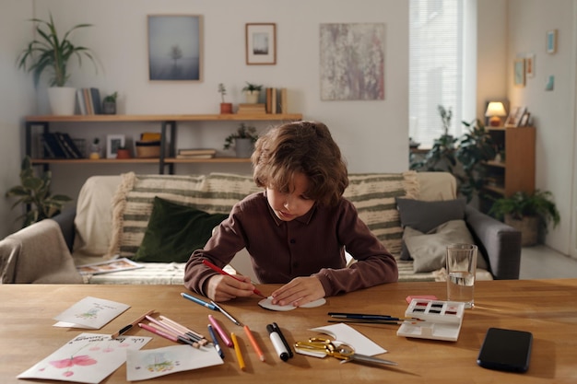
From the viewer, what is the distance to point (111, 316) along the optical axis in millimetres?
1454

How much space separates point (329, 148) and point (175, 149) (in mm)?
3657

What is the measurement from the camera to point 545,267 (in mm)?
5055

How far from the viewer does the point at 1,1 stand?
15.1ft

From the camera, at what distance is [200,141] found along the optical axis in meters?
5.24

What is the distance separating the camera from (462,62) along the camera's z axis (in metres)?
7.06

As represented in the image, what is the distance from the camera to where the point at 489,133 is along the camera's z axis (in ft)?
22.1

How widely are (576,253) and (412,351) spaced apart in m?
4.54

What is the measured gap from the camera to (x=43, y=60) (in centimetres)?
500

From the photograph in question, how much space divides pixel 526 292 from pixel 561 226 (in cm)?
424

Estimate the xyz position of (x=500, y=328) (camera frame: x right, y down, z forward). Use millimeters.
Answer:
(413, 265, 1364)

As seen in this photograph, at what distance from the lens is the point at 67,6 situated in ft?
16.7

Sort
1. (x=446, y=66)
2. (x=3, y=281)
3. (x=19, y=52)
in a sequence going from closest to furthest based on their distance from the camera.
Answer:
(x=3, y=281) → (x=19, y=52) → (x=446, y=66)

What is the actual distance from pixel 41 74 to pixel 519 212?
12.8 ft

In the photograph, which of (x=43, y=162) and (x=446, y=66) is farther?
(x=446, y=66)

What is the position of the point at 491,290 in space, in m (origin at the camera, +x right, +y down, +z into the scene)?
(0.48, 0.23, 1.64)

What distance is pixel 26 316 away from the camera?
4.82 ft

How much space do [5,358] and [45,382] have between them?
147 millimetres

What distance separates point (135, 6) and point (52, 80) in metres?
0.81

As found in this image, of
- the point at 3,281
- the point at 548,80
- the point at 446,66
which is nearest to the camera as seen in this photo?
the point at 3,281

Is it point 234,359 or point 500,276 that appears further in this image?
point 500,276

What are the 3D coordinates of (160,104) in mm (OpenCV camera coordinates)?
(-939, -644, 5160)

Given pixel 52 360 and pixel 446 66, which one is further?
pixel 446 66
